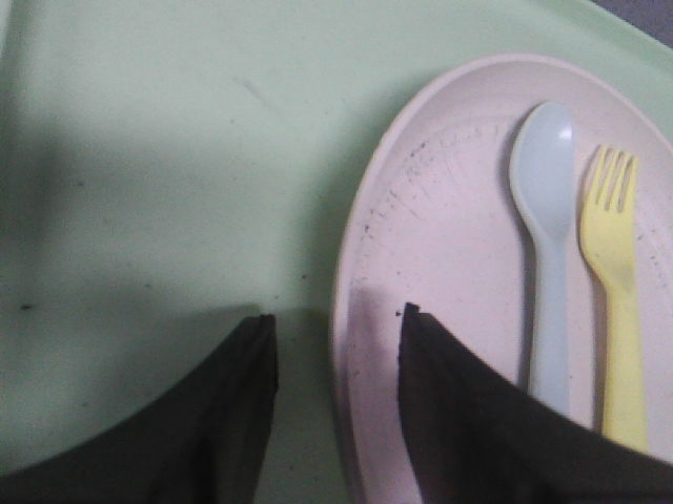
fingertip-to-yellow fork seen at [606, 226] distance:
13.6 cm
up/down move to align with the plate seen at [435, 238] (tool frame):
1.3 cm up
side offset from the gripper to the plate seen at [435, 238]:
3.2 cm to the right
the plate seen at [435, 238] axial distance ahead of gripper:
5.2 cm
